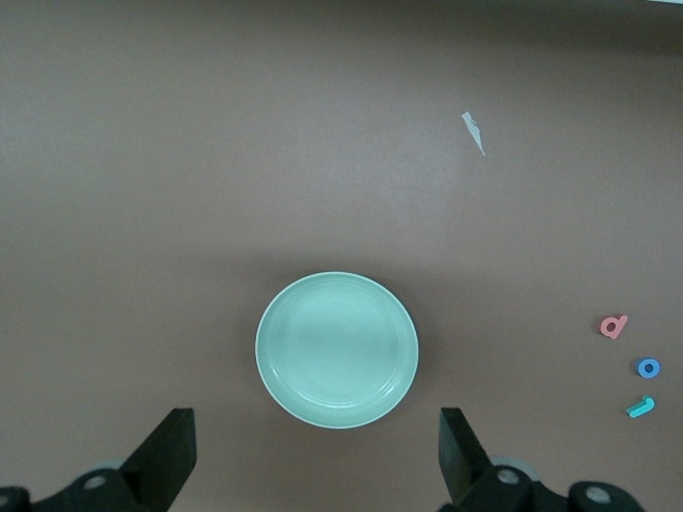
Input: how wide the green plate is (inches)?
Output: About 7.7 inches.
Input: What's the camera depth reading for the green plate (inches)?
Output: About 20.4 inches.
